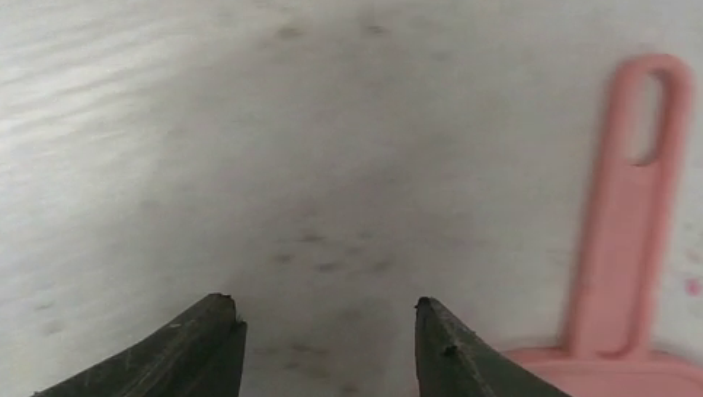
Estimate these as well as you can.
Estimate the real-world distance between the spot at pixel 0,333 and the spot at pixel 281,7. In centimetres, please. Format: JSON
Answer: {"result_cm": 9.8}
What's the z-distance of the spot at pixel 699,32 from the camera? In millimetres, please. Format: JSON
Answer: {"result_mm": 166}
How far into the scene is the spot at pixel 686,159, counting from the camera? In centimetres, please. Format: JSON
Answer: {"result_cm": 17.1}
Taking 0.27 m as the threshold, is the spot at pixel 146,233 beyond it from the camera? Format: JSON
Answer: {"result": false}
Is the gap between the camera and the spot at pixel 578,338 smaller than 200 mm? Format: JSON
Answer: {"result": true}
